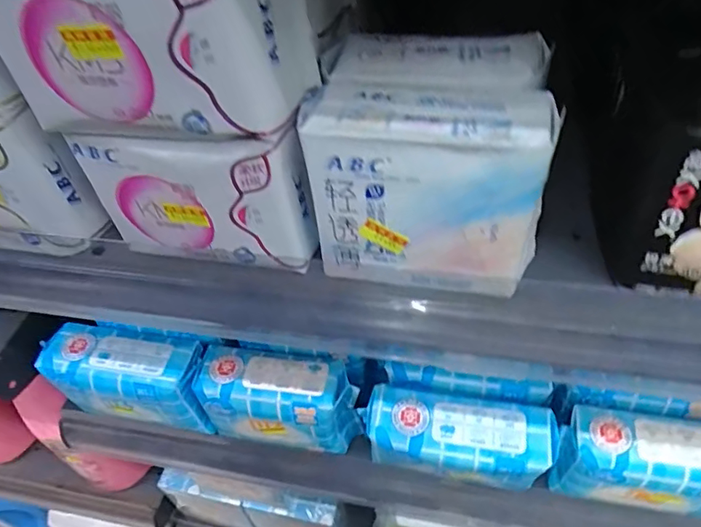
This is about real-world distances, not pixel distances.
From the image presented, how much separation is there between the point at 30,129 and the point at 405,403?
0.926ft

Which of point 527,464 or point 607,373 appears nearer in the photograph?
point 607,373

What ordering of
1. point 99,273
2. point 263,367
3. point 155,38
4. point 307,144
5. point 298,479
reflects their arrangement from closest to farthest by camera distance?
point 155,38 < point 307,144 < point 99,273 < point 263,367 < point 298,479

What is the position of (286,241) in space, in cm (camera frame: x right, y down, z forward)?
(-3.1, -1.1, 25.5)

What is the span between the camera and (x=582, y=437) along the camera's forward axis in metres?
0.352

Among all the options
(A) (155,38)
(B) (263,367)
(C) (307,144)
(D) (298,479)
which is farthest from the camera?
(D) (298,479)

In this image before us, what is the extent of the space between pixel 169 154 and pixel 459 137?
122 millimetres

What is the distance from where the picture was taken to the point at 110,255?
0.290 metres

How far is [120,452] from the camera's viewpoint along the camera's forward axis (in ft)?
1.622

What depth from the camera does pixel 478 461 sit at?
0.354 m

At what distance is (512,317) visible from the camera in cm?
25.7

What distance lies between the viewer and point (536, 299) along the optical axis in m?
0.254

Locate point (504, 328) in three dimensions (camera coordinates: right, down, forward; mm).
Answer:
(76, 32, 259)

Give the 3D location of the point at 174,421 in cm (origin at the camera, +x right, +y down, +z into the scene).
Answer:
(-14.7, 13.1, 43.7)

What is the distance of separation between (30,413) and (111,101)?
1.788ft

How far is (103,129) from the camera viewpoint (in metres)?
0.221

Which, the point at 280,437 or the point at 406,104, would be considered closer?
the point at 406,104

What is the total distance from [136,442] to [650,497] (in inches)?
16.52

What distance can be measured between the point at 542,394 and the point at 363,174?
249 mm

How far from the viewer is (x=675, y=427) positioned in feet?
1.141

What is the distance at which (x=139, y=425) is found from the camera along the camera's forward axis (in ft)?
1.529

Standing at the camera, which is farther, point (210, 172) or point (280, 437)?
point (280, 437)

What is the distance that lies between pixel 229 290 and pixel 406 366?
0.550 feet
